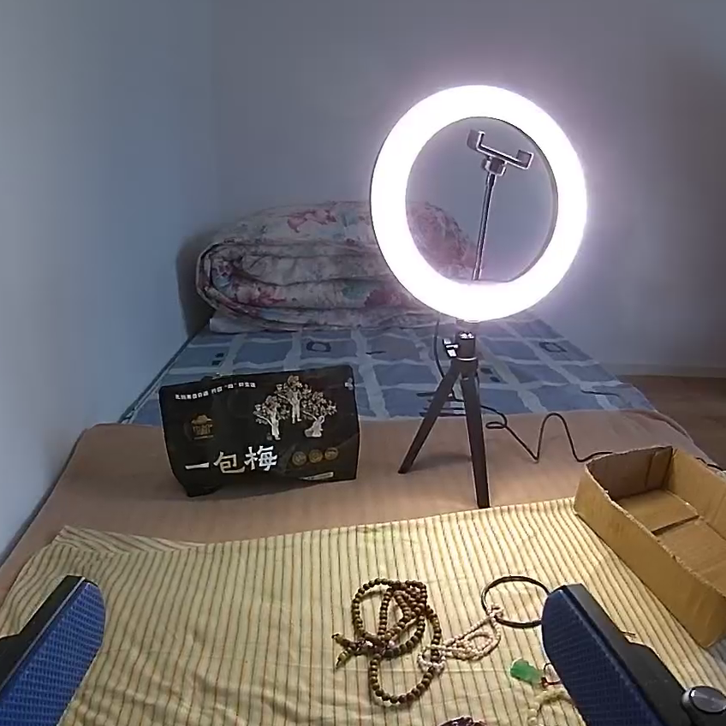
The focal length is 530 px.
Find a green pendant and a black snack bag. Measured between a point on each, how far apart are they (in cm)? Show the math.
Green pendant: pixel (525, 671), depth ≈ 37.9 cm
Black snack bag: pixel (262, 429), depth ≈ 63.1 cm
Gap across the image ≈ 31.1 cm
Depth gap = 63.1 − 37.9 = 25.2 cm
Total distance = √(gap across the image² + depth gap²) = √(31.1² + 25.2²) = 40.0 cm
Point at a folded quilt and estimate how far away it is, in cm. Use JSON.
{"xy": [300, 270], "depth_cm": 131.9}
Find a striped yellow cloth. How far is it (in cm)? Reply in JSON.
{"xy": [189, 717], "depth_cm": 35.8}
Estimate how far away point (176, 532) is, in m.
0.58
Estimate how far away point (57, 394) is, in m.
0.70
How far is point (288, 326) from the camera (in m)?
1.37
